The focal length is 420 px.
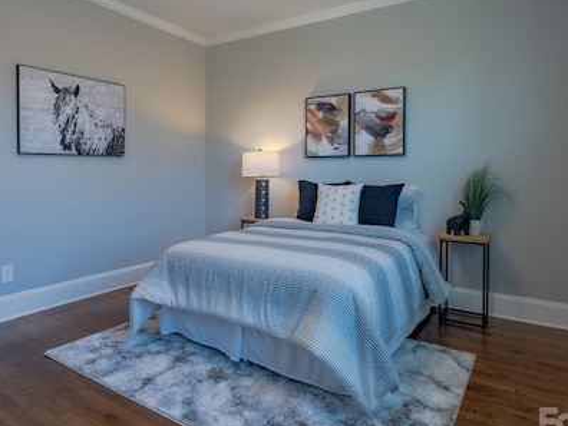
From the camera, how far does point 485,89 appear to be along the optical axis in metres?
3.42

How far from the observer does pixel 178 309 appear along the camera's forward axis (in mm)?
2562

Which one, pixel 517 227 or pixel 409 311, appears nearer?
pixel 409 311

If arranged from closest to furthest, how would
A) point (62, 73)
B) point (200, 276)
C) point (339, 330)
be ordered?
point (339, 330)
point (200, 276)
point (62, 73)

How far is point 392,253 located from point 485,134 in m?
1.45

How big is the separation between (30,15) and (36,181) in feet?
4.21

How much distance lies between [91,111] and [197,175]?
1.55m

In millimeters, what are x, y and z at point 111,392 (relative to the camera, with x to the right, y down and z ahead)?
(-881, 903, 2075)

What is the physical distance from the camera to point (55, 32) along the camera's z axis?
3.06 meters

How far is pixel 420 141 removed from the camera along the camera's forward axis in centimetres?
367

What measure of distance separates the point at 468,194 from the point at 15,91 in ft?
11.5

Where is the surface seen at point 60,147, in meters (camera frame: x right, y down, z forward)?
(-1.83, -0.54, 3.17)

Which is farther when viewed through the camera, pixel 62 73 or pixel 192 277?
pixel 62 73

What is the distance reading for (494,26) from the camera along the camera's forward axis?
3.35 m

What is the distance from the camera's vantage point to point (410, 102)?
12.1 ft

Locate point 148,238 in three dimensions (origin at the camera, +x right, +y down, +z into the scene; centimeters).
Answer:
(-140, 26, 414)

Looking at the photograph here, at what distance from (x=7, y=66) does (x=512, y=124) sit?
3782 millimetres

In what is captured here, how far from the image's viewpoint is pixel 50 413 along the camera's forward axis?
6.13ft

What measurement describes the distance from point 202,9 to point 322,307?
306cm

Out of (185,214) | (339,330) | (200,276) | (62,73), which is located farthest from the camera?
(185,214)

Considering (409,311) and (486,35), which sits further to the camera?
(486,35)

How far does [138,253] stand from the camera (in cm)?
403

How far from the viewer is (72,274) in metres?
3.41
